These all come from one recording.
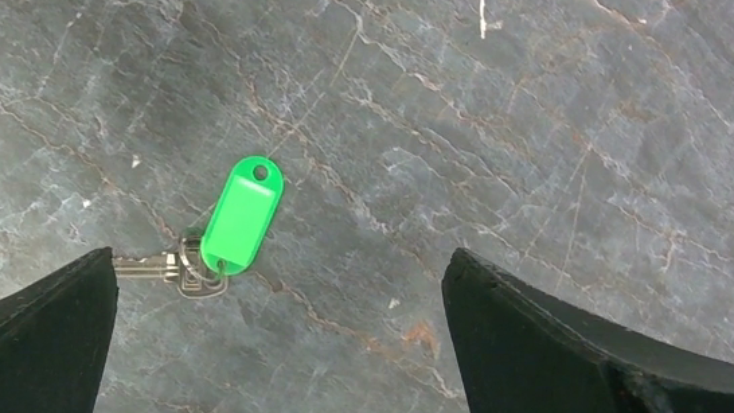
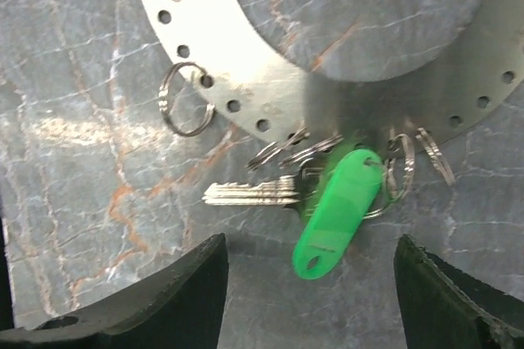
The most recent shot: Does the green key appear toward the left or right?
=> Right.
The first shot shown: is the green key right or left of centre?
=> Left.
